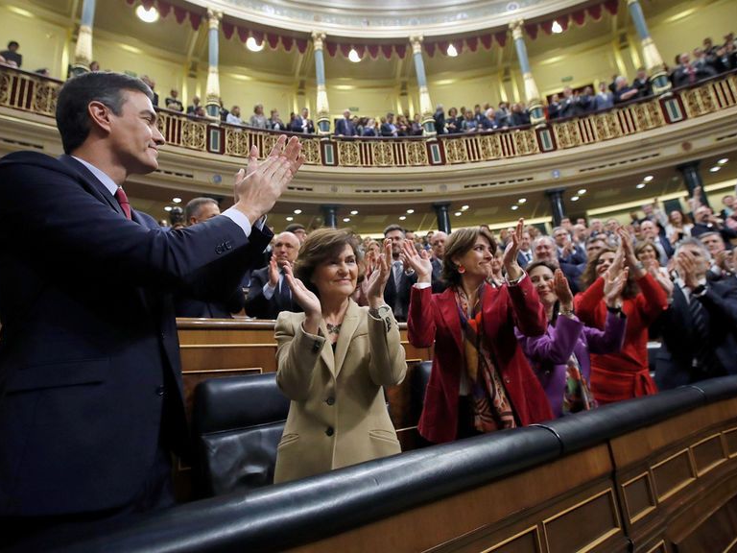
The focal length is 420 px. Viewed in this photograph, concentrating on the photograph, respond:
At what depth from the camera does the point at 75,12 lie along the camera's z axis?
8.86 meters

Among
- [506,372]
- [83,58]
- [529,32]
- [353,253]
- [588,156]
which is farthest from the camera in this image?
[529,32]

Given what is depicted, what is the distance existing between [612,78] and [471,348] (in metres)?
12.9

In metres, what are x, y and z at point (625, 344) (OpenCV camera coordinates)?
(1.26, 0.34, 2.23)

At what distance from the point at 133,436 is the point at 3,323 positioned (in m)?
0.31

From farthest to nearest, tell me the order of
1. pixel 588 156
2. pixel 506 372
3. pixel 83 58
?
pixel 588 156, pixel 83 58, pixel 506 372

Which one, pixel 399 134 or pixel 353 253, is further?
pixel 399 134

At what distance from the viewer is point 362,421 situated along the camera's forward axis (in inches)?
47.8

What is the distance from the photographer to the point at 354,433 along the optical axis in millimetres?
1186

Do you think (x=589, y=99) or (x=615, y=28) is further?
(x=615, y=28)

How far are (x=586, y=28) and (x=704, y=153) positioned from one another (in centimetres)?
508

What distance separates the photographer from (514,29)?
10.7 meters

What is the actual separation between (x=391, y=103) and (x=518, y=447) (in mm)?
12928

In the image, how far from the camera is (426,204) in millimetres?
9523

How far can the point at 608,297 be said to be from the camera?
84.2 inches

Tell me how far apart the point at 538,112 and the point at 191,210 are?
9.23 m

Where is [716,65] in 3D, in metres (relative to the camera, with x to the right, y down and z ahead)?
(6.63, -4.05, 8.83)

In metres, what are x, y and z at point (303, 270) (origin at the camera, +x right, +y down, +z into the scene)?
(-0.21, -0.02, 1.35)

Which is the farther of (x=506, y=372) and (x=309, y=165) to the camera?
(x=309, y=165)

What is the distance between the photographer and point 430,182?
935 cm

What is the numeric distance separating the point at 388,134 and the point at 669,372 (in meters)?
8.22

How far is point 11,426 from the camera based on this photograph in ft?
1.96

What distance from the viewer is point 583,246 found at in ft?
18.4
